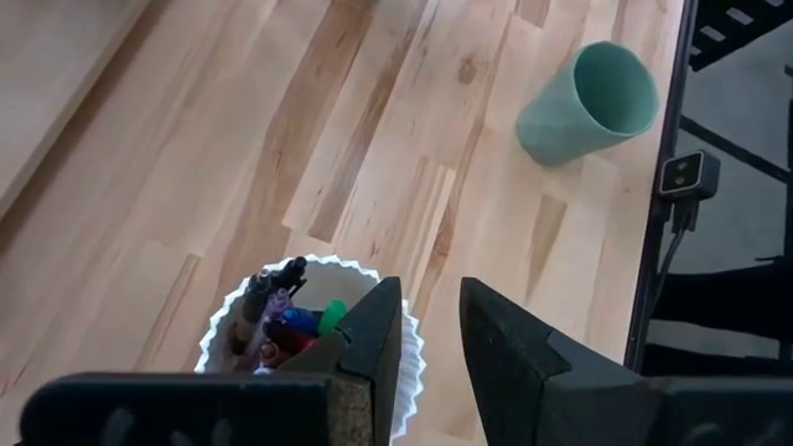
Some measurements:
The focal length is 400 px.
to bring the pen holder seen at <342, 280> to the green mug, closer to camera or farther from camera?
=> Farther
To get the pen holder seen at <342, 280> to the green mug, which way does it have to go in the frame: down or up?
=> Up
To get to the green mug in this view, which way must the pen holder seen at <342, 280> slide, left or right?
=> Right
